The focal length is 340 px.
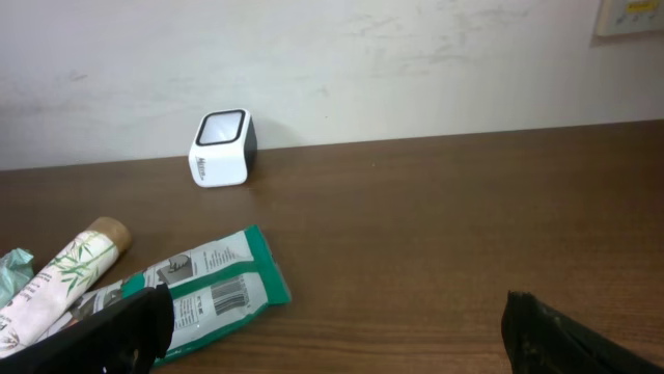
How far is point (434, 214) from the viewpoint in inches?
15.94

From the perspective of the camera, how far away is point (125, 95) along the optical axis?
627 mm

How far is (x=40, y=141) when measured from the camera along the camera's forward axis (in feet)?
2.29

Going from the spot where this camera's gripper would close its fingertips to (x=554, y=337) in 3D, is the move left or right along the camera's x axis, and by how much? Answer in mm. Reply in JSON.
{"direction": "right", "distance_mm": 49}

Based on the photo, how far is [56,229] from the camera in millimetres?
489

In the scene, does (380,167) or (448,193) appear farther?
(380,167)

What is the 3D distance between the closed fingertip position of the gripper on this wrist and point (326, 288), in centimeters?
23.9

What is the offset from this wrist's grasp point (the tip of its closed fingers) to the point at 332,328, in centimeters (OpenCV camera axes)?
(0.3, 8.7, 19.1)

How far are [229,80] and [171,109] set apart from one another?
0.442 feet

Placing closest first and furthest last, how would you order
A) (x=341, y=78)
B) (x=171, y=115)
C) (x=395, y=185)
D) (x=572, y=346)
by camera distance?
1. (x=572, y=346)
2. (x=395, y=185)
3. (x=341, y=78)
4. (x=171, y=115)

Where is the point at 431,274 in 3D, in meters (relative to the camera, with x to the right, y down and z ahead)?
(0.098, 0.086, 0.323)

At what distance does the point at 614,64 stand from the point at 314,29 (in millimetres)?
465

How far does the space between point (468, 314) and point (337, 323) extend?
110 mm

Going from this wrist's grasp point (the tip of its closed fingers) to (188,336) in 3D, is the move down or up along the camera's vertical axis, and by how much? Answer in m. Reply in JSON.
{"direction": "down", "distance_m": 0.090}

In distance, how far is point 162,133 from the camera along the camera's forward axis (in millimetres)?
659

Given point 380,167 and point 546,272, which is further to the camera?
point 380,167

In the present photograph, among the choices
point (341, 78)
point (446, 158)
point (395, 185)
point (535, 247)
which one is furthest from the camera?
point (341, 78)

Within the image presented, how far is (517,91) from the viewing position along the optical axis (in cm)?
54.7

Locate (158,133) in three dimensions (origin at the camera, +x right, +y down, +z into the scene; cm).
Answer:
(-33.7, -10.3, 66.1)

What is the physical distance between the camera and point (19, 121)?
2.226ft

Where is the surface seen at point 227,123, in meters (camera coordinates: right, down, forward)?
(-0.169, -0.104, 0.560)

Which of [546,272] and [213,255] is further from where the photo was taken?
[213,255]

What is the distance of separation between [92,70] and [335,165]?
18.93 inches

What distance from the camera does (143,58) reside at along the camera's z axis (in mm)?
588

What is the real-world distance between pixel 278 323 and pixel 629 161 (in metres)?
0.50

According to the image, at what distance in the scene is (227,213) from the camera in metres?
0.47

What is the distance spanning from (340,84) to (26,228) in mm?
537
